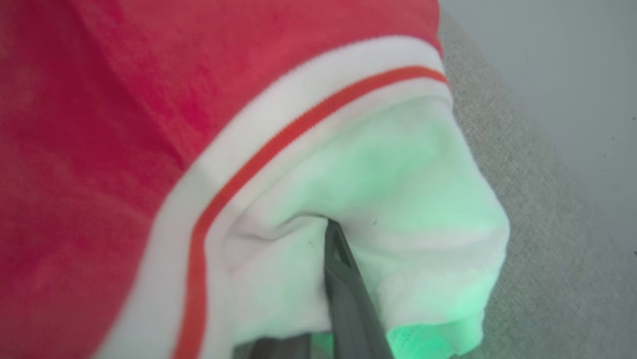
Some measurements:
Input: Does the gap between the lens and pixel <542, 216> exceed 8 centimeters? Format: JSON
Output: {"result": true}
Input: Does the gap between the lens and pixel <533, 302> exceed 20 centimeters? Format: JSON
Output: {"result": false}
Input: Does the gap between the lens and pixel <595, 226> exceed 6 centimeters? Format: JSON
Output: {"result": true}
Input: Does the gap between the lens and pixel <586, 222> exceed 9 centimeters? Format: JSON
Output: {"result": true}
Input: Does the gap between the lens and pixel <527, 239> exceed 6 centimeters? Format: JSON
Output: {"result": true}
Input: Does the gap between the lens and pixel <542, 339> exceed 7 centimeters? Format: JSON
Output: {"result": true}
